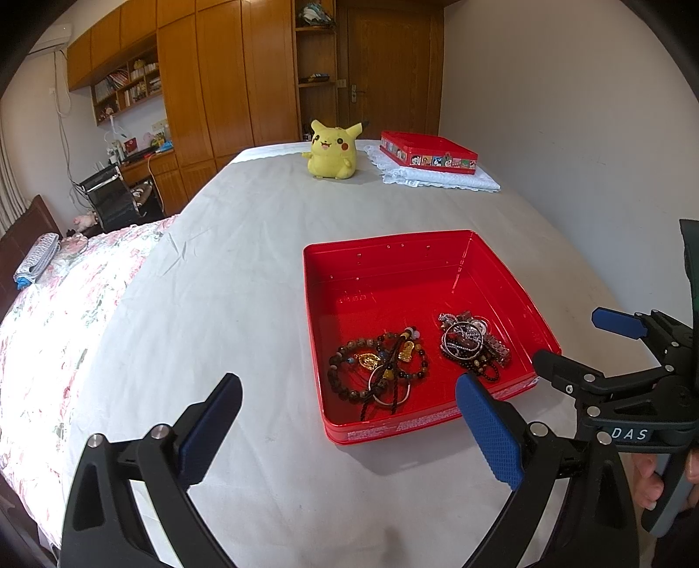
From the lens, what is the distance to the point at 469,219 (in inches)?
20.28

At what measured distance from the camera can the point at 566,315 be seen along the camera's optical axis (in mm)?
327

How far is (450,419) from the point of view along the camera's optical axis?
231 mm

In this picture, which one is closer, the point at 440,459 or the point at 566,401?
the point at 440,459

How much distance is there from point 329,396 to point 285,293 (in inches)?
6.42

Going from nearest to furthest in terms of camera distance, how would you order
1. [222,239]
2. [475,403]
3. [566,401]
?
[475,403], [566,401], [222,239]

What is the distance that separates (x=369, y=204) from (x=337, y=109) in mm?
1926

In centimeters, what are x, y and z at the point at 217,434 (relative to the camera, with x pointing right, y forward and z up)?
(-4.6, 7.5, -4.7)

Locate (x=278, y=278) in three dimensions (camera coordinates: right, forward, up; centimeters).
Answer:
(-10.5, 38.5, 2.9)

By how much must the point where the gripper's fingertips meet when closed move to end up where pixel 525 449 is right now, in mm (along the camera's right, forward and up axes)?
(52, -74, -10)

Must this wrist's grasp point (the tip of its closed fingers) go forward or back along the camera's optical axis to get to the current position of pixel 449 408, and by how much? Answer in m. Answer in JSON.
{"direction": "forward", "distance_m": 0.068}

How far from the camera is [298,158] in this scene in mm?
807

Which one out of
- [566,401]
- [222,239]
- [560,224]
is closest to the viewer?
[566,401]

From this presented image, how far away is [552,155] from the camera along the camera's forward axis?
3.007 ft

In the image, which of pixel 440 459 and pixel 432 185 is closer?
pixel 440 459

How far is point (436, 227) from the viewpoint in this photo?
1.599 feet

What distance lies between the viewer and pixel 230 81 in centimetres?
134.9

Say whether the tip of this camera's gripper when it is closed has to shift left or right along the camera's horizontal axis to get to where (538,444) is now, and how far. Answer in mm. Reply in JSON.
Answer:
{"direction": "right", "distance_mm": 54}

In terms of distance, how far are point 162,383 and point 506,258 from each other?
1.863 ft

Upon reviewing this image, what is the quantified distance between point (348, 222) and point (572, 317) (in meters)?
0.44

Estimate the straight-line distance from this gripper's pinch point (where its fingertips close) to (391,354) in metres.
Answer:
0.15

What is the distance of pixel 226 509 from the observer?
6.72 inches

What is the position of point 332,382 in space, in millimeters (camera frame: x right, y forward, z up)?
(-17, 268, -87)

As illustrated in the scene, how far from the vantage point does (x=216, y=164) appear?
1831 millimetres

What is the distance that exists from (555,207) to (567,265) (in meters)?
0.92

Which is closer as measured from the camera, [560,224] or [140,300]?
[140,300]

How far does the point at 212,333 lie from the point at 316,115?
222.2 cm
